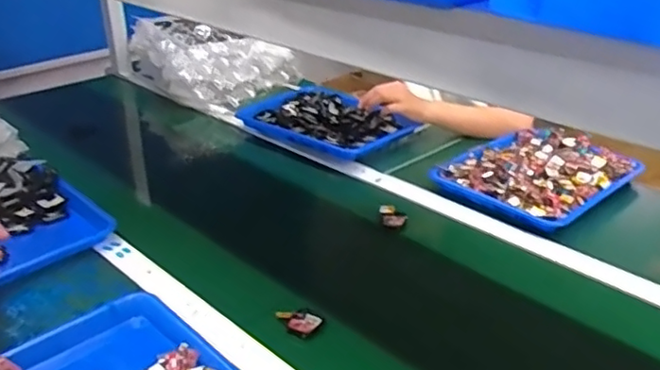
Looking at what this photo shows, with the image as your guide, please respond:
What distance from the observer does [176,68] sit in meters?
1.285

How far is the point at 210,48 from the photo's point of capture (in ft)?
4.437

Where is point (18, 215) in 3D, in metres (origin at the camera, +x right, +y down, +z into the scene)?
(-0.466, 0.046, 0.924)

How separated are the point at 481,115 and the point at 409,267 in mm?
368

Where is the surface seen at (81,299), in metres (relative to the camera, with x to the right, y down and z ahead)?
(-0.323, 0.150, 0.803)

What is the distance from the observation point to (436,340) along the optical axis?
1351 millimetres

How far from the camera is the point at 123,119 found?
1.521 meters

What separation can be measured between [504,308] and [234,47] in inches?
32.07

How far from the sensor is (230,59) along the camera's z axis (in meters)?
1.373

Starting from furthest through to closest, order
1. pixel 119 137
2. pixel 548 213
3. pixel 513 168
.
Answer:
1. pixel 119 137
2. pixel 513 168
3. pixel 548 213

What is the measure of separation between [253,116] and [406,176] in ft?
1.095

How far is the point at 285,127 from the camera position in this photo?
3.852 ft

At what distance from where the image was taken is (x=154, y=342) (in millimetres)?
759

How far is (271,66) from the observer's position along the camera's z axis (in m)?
1.400

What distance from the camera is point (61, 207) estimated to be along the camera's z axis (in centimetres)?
95.7

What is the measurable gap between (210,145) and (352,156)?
1.411ft

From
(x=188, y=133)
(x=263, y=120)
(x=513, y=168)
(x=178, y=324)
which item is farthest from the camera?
(x=188, y=133)

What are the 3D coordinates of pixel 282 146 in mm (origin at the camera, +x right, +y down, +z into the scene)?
(-90, -72, 1160)

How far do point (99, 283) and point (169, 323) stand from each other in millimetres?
136

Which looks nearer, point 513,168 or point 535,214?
point 535,214

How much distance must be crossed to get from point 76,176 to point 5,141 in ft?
0.690

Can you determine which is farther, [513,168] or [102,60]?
[102,60]

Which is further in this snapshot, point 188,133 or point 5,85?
point 5,85
